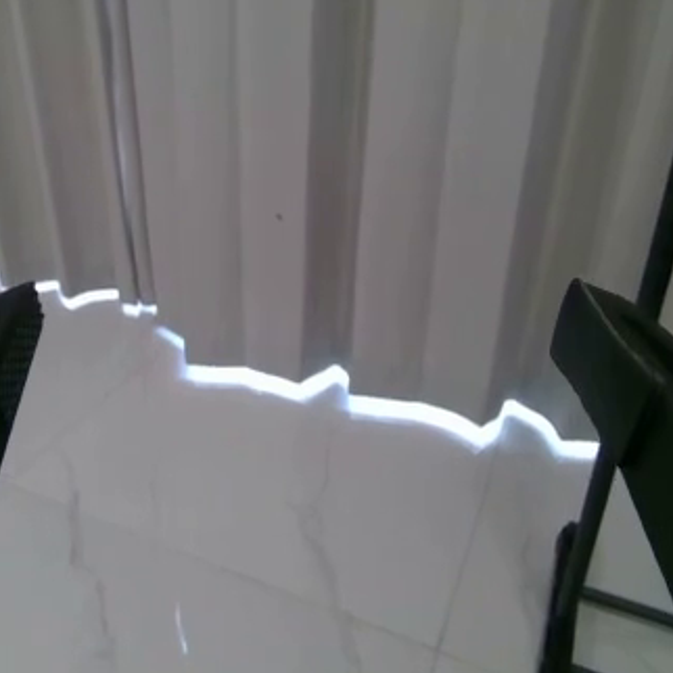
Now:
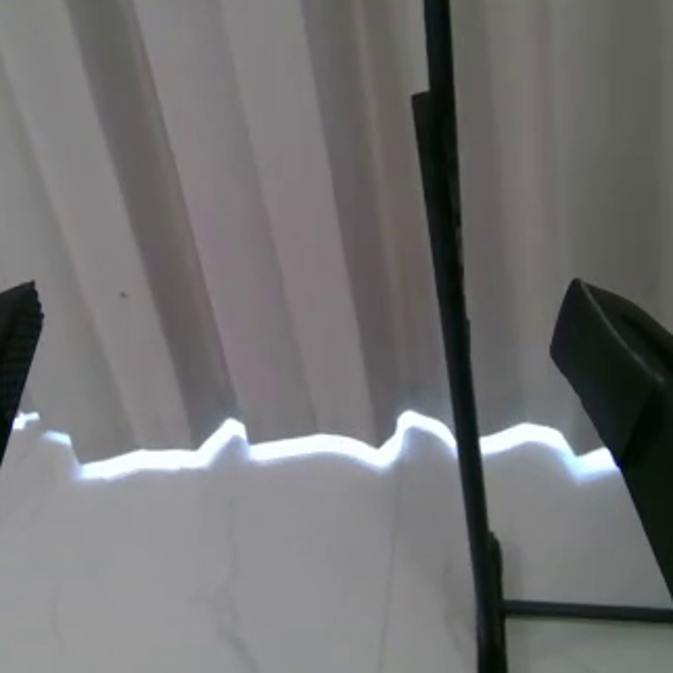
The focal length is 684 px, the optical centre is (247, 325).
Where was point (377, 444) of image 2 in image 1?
[480, 423]
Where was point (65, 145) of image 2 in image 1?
[272, 62]
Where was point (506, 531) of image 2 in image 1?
hidden
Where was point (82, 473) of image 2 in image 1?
[187, 373]
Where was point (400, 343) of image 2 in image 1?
[529, 333]
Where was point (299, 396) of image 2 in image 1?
[416, 356]
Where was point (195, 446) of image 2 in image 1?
[298, 379]
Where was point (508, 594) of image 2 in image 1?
[589, 582]
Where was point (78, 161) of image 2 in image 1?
[279, 81]
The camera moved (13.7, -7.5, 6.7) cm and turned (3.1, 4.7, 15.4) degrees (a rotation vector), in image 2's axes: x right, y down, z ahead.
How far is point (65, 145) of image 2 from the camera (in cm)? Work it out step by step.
Same point in image 1: (272, 62)
Lens distortion: small
With the camera's turn undone = (272, 62) rotated by (-3.1, -4.7, -15.4) degrees = (152, 112)
Parallax in x = 152 - 65 = 87 px
Pixels from centre = 152 - 247 = -95 px
Depth = (focal length * move right - pixels from centre * move ahead) / parallax = (684 * 13.7 - (-95) * 6.7) / 87 = (9370.8 - (-636.5)) / 87 = 10007.3 / 87 = 115.0 cm
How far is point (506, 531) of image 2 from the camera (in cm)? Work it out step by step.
Same point in image 1: hidden, so can't triangulate
Depth ~ 106.3 cm
